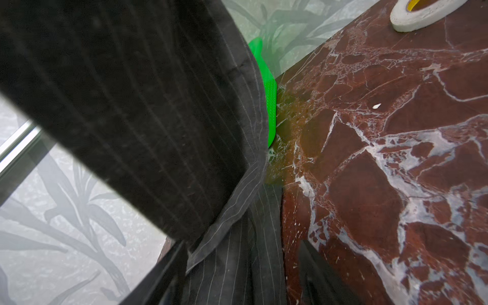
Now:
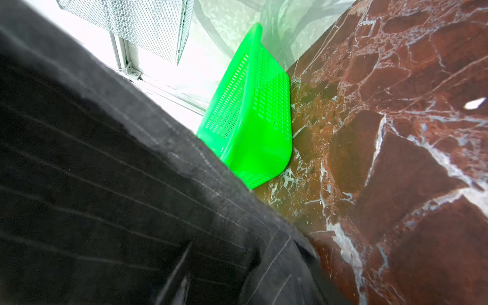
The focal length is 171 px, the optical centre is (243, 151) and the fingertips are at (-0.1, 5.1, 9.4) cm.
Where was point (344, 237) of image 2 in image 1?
[305, 182]
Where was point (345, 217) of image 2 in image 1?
[307, 172]
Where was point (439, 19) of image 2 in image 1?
[369, 61]
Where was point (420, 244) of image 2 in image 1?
[345, 176]
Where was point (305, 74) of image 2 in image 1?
[289, 83]
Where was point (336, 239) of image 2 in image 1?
[301, 185]
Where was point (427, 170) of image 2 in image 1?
[353, 140]
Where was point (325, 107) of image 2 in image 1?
[302, 106]
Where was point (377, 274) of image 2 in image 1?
[322, 197]
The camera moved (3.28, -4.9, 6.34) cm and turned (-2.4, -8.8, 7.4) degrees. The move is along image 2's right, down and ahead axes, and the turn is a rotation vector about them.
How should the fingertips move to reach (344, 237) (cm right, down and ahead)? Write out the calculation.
In image 1: (305, 182)
Lens distortion: small
With the camera's turn undone = (305, 182) rotated by (2.4, 8.8, -7.4) degrees = (340, 166)
Parallax in y = 166 − 237 = -71 px
Pixels from centre = 166 − 151 = 15 px
Depth = (focal length × move down − pixels from centre × move ahead) / parallax = (171 × (-4.9) − 15 × 6.34) / (-71) = (-837.9 − 95.1) / (-71) = -933 / (-71) = 13.1 cm
Right of the camera ≈ 7.8 cm
Down from the camera ≈ 6.1 cm
From the fingertips = (right, down, depth) − fingertips = (7.8, 6.1, 13.1) − (-0.1, 5.1, 9.4) = (7.9, 1.0, 3.7) cm
Between the fingers? no
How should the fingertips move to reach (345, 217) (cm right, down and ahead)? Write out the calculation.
In image 1: (307, 172)
Lens distortion: small
With the camera's turn undone = (307, 172) rotated by (2.4, 8.8, -7.4) degrees = (341, 155)
Parallax in y = 155 − 217 = -62 px
Pixels from centre = 155 − 151 = 4 px
Depth = (focal length × move down − pixels from centre × move ahead) / parallax = (171 × (-4.9) − 4 × 6.34) / (-62) = (-837.9 − 25.36) / (-62) = -863.26 / (-62) = 13.9 cm
Right of the camera ≈ 8.4 cm
Down from the camera ≈ 5.0 cm
From the fingertips = (right, down, depth) − fingertips = (8.4, 5.0, 13.9) − (-0.1, 5.1, 9.4) = (8.5, -0.1, 4.5) cm
Between the fingers? no
